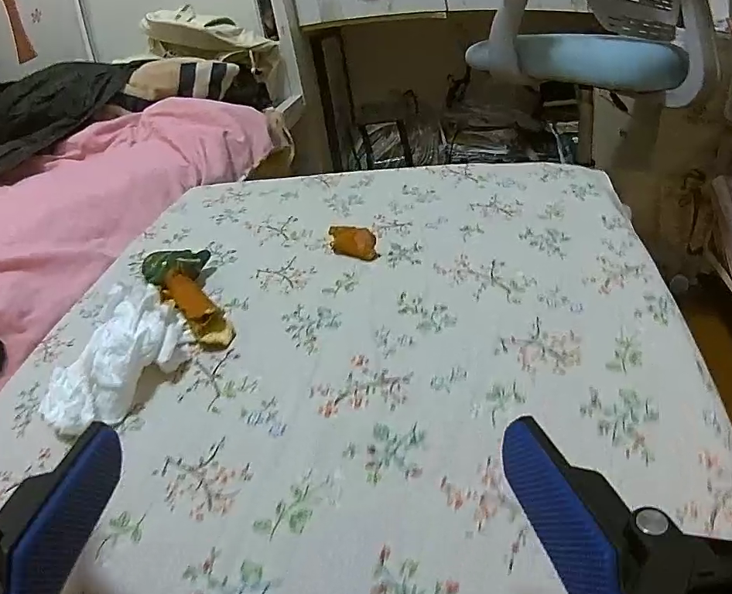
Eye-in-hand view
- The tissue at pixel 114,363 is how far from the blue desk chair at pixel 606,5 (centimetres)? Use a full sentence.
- The direct distance between the blue desk chair at pixel 606,5 and the tissue at pixel 114,363 works out to 78.4 cm.
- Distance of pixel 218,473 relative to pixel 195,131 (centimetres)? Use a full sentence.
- distance from pixel 195,131 to pixel 218,473 is roughly 63.2 cm
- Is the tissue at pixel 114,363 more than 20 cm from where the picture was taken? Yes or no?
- Yes
